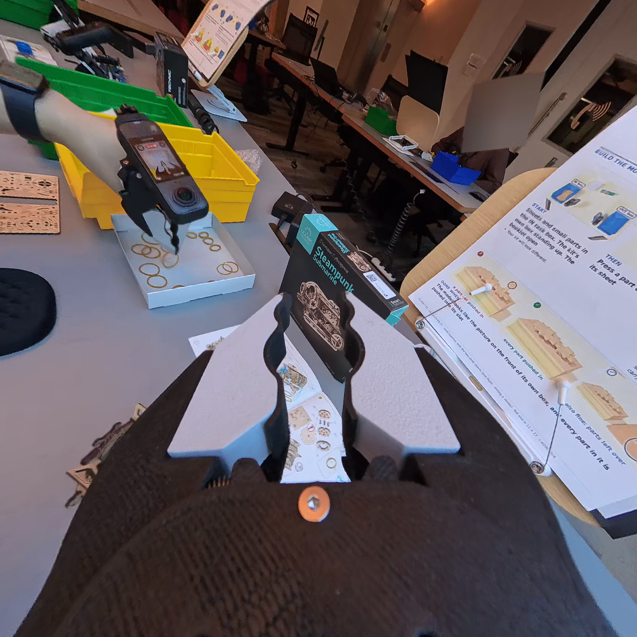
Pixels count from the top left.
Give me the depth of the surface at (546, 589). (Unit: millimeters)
41 mm.
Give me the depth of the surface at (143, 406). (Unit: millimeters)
307 mm.
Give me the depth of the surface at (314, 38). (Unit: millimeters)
3940 mm.
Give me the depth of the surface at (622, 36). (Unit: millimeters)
2705 mm.
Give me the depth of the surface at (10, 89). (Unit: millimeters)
258 mm.
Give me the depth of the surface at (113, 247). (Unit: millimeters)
436 mm.
